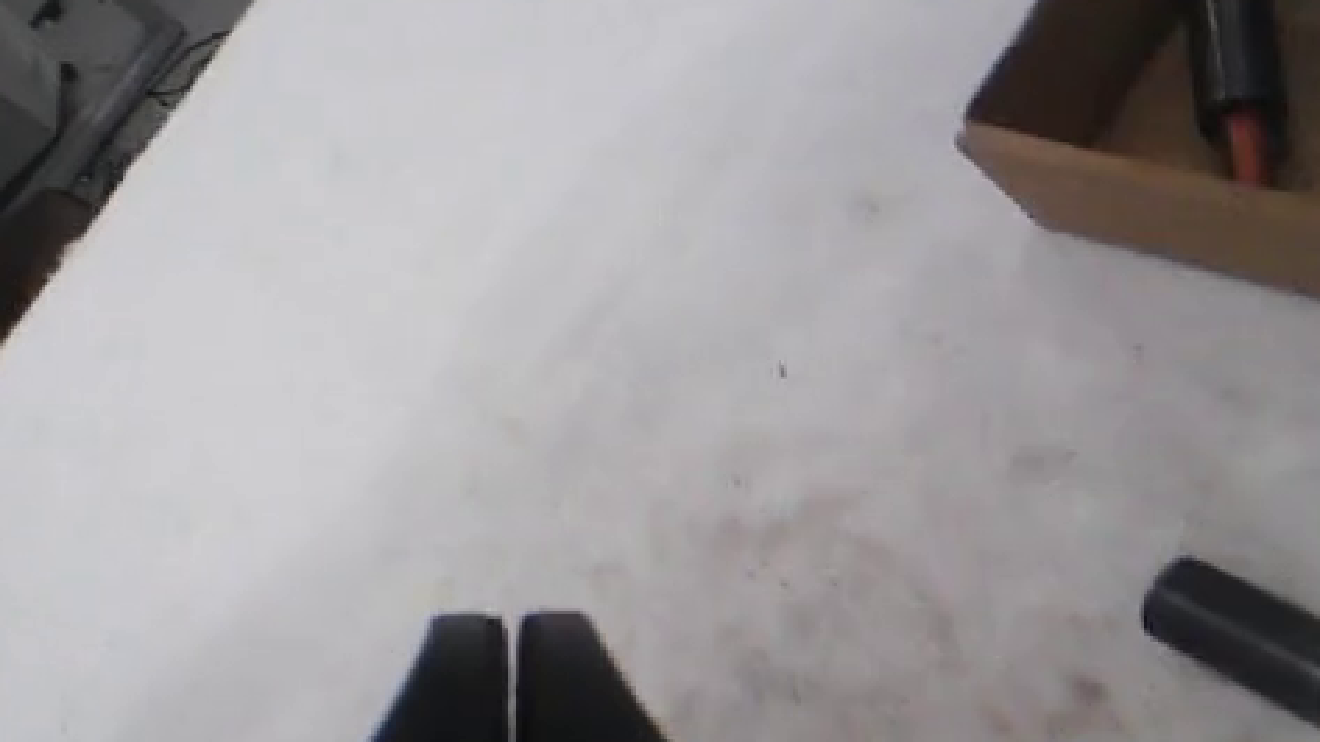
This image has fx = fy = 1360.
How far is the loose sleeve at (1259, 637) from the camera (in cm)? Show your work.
Physical span ≈ 1.7 cm
Edges: (1236, 683), (1279, 599)
Span in pixels = √((1279 - 1236)² + (683 - 599)²) = 94 px
Distance = focal length × physical span / span in pixels = 1360 × 1.7 / 94 = 24.6 cm
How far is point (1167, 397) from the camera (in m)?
0.289
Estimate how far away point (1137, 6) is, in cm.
33.1
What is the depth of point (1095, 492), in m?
0.289
